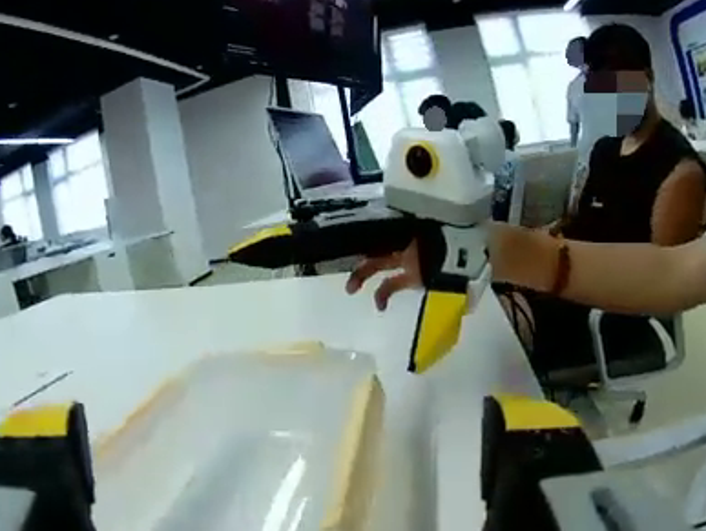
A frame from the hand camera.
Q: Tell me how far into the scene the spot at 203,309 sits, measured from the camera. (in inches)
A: 26.6
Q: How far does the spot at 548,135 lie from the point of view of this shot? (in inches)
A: 159.9
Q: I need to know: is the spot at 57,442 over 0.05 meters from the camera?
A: yep
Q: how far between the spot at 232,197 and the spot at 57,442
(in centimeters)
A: 476.5
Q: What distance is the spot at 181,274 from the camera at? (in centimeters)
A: 383.1
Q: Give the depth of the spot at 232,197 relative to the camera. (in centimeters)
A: 453.4
